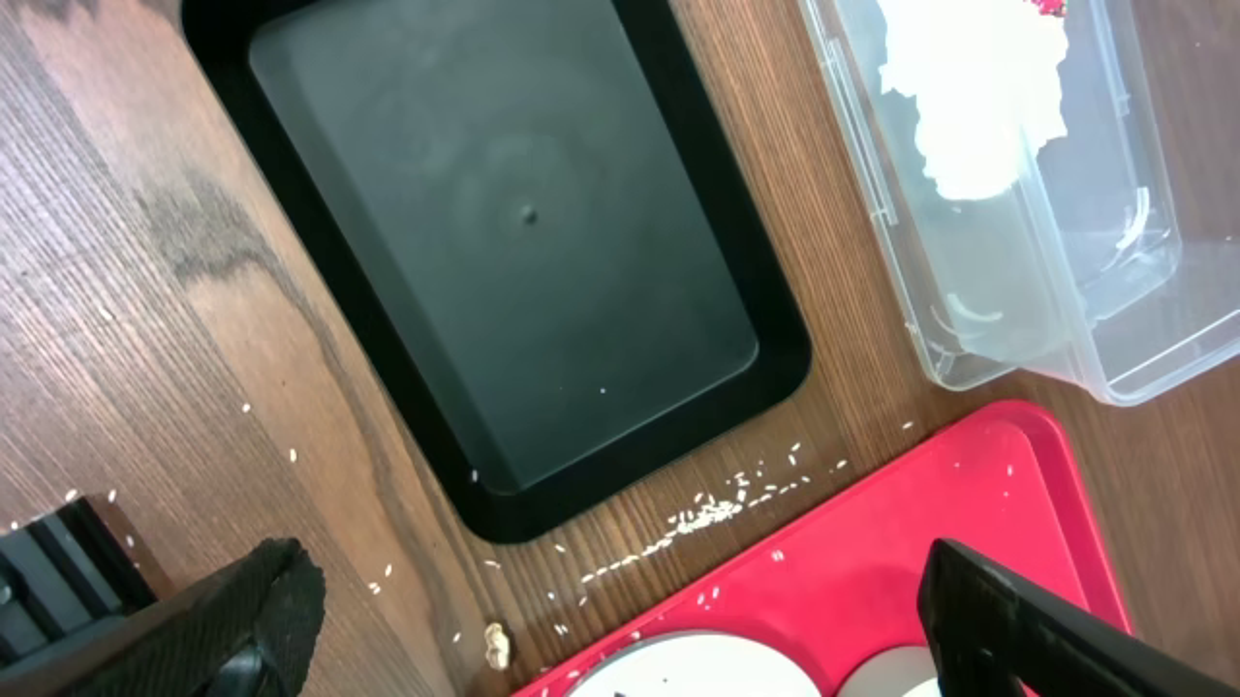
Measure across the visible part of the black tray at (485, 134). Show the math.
Physical size ≈ 20.8 cm
Edge pixels: (330, 286), (701, 80)
Size in the image = sqrt((701 - 330)^2 + (286 - 80)^2) = 424 px
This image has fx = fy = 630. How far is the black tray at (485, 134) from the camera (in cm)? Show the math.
Depth = focal length * physical size / size in the image = 630 * 20.8 / 424 = 30.9 cm
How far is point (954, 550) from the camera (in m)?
0.086
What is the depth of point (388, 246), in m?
0.299
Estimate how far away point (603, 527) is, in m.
0.342
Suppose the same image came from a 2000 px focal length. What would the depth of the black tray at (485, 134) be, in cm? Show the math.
Depth = focal length * physical size / size in the image = 2000 * 20.8 / 424 = 98.1 cm
